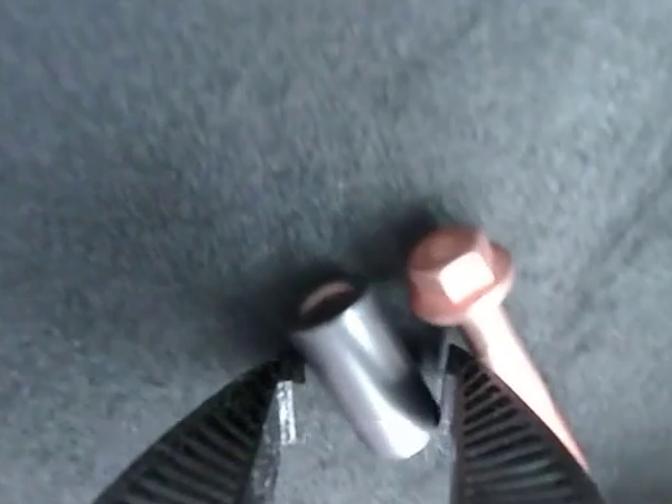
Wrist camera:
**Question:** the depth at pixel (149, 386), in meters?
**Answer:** Estimated at 0.131 meters.

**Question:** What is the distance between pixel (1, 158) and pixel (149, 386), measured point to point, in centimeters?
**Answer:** About 5.5 centimeters apart.

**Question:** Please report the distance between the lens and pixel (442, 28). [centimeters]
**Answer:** 11.4 centimeters, roughly.

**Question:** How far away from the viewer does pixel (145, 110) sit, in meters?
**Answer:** Its depth is about 0.109 meters.

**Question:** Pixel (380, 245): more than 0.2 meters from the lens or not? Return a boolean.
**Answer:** False

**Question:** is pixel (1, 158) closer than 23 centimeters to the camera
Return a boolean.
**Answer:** True

